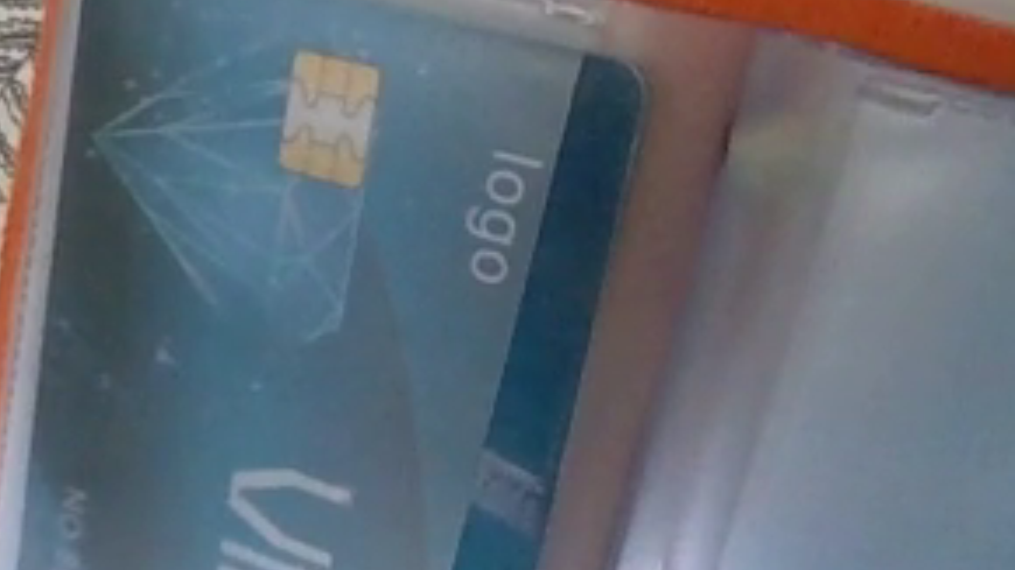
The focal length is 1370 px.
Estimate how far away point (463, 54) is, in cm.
12.2
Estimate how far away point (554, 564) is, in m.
0.125
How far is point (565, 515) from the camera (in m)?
0.124
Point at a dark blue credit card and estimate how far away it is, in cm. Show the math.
Pixel: (334, 229)
Edge pixels: (44, 338), (571, 409)
Span in pixels = sqrt((571 - 44)^2 + (409 - 338)^2) = 532 px
True span ≈ 5.2 cm
Depth = focal length * true span / span in pixels = 1370 * 5.2 / 532 = 13.4 cm
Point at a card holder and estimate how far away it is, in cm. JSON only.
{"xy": [925, 431], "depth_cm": 11.3}
